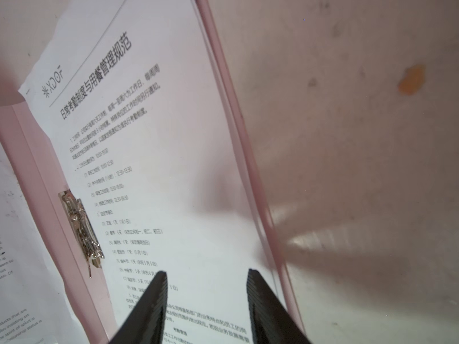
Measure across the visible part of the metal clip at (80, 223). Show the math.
True span ≈ 9.5 cm
Edge pixels: (67, 190), (97, 267)
Span in the image = √((97 − 67)² + (267 − 190)²) = 83 px
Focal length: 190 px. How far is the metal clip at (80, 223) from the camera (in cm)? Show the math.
Distance from the camera = focal length × true span ÷ span in the image = 190 × 9.5 ÷ 83 = 21.7 cm
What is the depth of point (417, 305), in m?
0.07
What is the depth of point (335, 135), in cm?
7.1
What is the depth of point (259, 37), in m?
0.08
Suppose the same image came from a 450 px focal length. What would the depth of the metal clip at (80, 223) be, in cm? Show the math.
Distance from the camera = focal length × true span ÷ span in the image = 450 × 9.5 ÷ 83 = 51.5 cm
